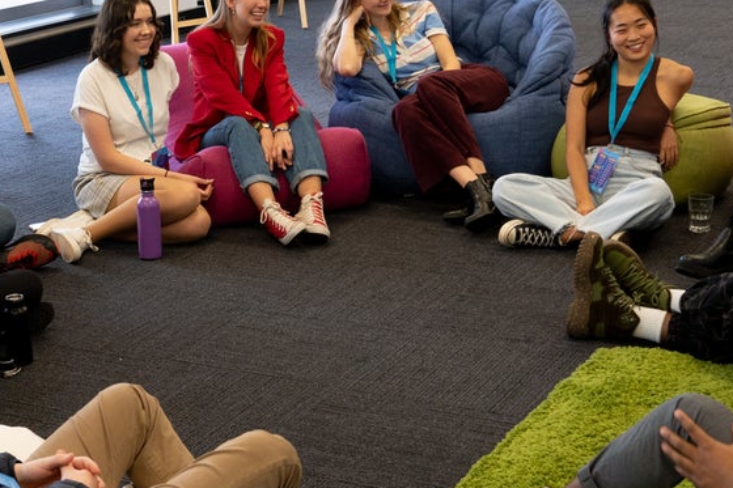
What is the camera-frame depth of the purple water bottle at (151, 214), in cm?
478.9
